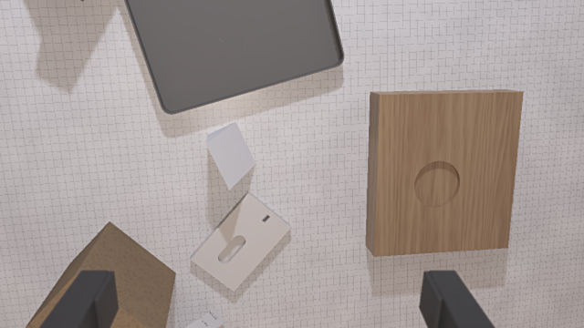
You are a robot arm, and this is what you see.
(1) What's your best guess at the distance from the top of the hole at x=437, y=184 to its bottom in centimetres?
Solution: about 0.6 cm
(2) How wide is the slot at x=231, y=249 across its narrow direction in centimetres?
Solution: about 1.5 cm
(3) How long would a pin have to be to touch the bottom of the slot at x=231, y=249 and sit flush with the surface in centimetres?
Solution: about 0.9 cm
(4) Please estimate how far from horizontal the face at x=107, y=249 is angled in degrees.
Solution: about 90 degrees
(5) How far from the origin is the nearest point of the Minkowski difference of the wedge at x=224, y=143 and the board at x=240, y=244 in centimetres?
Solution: about 2.4 cm
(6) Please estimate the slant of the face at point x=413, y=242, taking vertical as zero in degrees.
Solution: about 90 degrees
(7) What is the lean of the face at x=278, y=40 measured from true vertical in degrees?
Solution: about 90 degrees
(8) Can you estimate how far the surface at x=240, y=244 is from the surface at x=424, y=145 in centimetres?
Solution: about 23.4 cm
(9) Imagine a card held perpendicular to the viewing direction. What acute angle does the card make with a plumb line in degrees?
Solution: about 75 degrees
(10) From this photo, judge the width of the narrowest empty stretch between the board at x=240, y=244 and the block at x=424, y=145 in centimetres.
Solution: about 9.0 cm
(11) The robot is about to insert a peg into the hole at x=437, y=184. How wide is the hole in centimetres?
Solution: about 5.4 cm
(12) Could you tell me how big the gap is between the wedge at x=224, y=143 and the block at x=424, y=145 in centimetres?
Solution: about 12.8 cm
